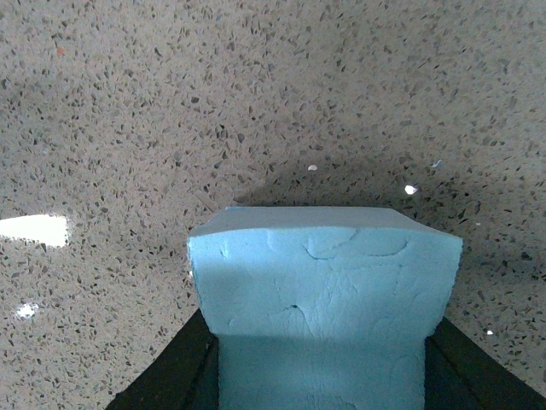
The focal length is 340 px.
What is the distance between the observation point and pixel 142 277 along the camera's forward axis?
138 millimetres

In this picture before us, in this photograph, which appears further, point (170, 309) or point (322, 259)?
point (170, 309)

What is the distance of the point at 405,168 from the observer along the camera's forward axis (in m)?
0.120

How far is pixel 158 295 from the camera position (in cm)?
13.7

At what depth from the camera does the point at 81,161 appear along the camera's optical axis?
0.138 metres

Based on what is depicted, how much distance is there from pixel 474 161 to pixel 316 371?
0.092m

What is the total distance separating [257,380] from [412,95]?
103 mm

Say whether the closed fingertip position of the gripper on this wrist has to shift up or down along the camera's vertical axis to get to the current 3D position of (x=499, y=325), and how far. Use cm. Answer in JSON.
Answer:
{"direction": "down", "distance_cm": 1.9}

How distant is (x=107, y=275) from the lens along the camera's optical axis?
140 millimetres

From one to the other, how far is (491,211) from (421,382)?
0.071 metres

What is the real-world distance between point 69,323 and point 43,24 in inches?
4.87

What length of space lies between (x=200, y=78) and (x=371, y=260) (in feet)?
0.318

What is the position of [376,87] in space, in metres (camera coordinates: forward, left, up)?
(0.119, -0.036, 0.043)

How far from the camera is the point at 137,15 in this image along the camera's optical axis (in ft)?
0.426

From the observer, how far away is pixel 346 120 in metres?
0.121

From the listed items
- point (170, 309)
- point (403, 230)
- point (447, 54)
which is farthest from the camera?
point (170, 309)

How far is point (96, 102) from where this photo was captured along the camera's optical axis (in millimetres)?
135

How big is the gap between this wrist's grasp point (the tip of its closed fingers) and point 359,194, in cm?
4.3

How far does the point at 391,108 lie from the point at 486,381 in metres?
0.088

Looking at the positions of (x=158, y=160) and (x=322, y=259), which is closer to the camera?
(x=322, y=259)

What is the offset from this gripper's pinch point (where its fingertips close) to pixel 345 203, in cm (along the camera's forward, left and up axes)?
(2.4, -1.9, 2.5)

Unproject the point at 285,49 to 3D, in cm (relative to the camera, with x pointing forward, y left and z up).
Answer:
(12.3, -0.4, 5.8)

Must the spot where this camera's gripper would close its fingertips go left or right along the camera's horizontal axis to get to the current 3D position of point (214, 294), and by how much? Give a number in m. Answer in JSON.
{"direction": "left", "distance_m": 0.020}

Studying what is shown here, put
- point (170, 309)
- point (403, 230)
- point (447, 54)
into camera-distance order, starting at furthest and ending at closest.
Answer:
1. point (170, 309)
2. point (447, 54)
3. point (403, 230)

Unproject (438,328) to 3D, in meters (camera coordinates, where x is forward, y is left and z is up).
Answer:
(0.077, -0.038, -0.027)

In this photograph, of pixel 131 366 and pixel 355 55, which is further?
pixel 131 366

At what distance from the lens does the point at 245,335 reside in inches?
2.80
